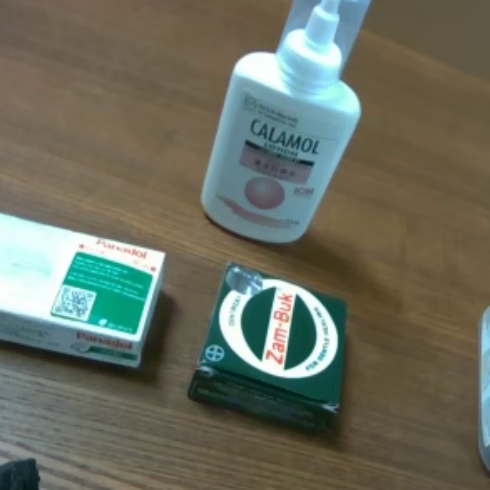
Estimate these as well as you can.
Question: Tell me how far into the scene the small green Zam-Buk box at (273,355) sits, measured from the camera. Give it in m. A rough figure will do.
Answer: 0.23 m, roughly.

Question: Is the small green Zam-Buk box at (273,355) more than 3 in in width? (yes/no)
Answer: no

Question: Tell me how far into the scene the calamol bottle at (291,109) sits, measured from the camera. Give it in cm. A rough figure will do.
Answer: Its depth is about 24 cm.

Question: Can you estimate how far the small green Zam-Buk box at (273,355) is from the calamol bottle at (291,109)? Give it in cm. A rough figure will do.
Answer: Looks like 11 cm.

